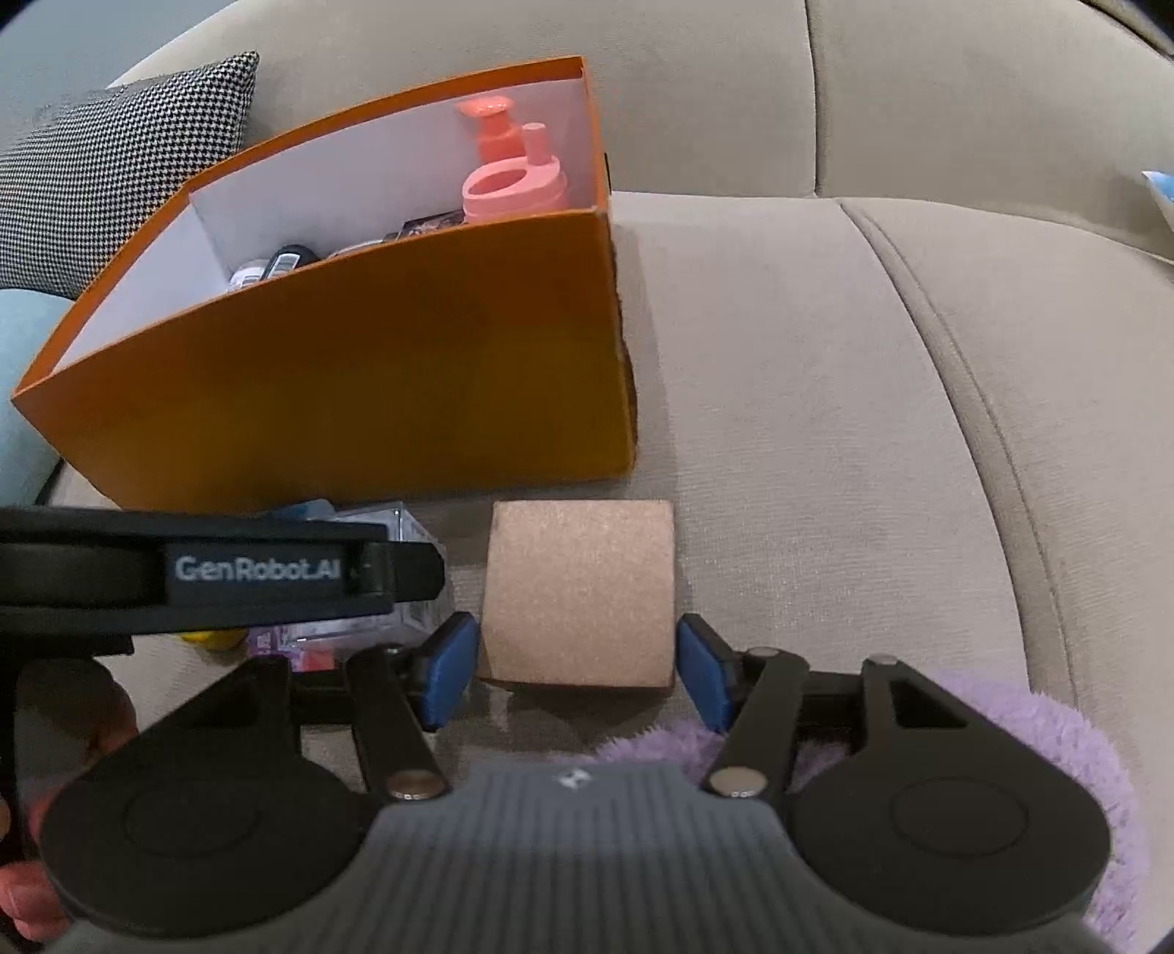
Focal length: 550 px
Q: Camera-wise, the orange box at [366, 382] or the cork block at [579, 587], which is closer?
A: The cork block
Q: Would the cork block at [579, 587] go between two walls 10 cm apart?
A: Yes
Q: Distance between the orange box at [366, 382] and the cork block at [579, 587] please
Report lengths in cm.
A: Approx. 9 cm
